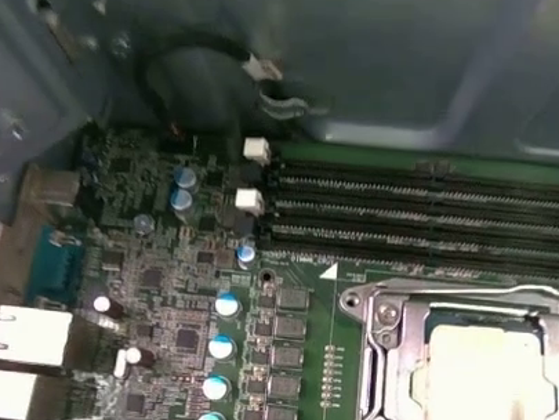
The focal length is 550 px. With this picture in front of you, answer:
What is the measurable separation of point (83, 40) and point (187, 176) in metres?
0.064

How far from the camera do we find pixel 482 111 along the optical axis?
0.194 m

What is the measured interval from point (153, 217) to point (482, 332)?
0.426 feet

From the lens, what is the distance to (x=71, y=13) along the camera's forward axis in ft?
0.507

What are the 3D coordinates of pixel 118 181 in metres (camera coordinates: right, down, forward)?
(-0.064, -0.011, 0.222)

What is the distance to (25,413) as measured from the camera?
6.46 inches

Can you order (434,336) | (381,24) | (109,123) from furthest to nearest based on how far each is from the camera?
(109,123), (434,336), (381,24)

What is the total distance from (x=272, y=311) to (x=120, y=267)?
0.060m

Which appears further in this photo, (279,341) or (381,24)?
(279,341)

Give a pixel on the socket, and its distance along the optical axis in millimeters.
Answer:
(378,375), 187 millimeters

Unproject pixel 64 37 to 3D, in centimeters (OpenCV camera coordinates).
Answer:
(-5.8, -4.6, 15.2)

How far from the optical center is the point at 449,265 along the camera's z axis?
0.203 m

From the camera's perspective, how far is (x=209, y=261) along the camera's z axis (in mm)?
208

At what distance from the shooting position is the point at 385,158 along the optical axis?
8.67 inches

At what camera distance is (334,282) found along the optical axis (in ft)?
0.669

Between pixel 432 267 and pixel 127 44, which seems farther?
pixel 432 267

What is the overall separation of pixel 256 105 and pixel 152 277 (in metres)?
0.075

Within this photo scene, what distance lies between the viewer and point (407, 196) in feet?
0.695
